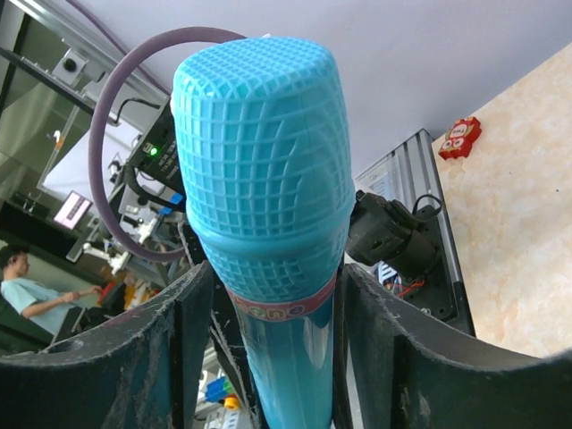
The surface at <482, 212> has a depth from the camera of 51.9cm.
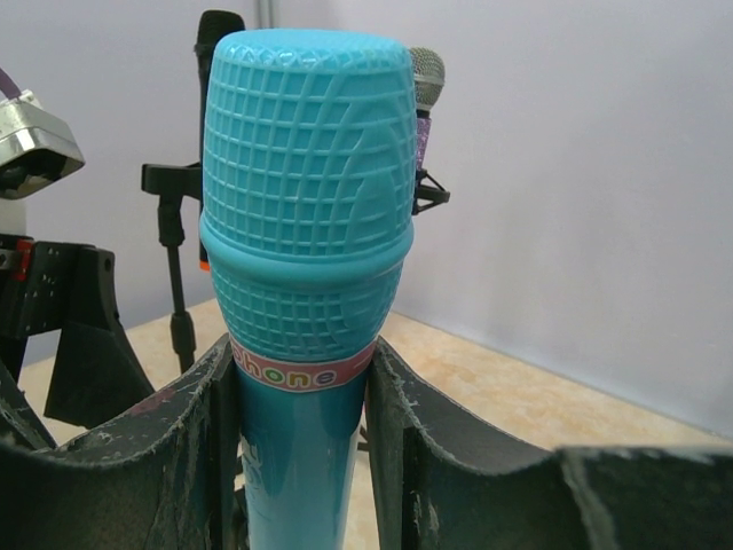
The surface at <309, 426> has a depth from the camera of 11.8cm.
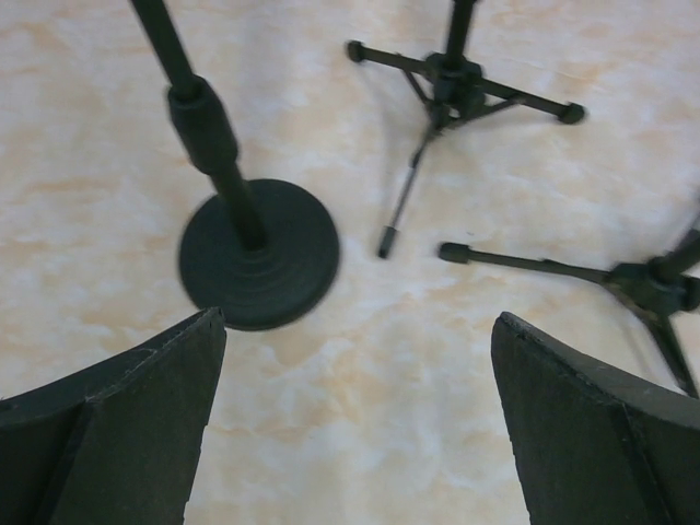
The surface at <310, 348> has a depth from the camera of 29.9cm.
